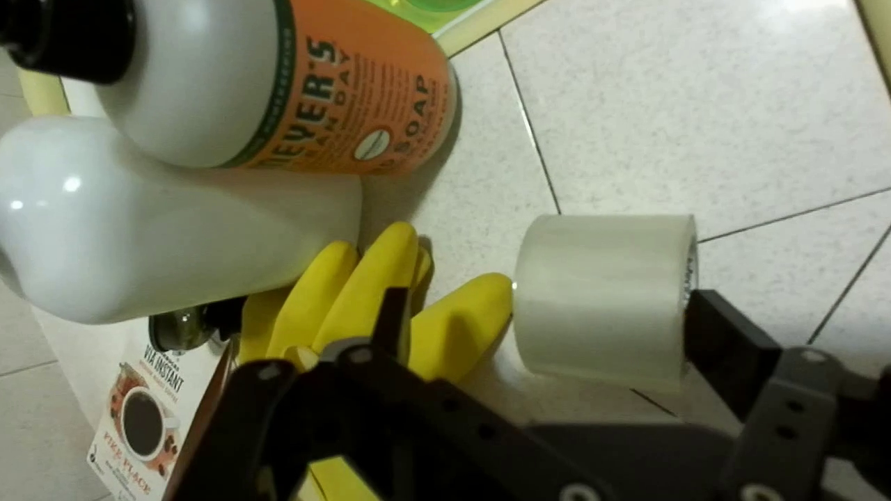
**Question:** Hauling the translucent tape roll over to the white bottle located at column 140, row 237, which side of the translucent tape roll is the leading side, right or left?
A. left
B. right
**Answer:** A. left

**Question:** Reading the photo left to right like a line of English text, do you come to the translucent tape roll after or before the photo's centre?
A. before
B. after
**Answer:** B. after

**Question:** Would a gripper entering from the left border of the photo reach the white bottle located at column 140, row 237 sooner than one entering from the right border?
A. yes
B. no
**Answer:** A. yes

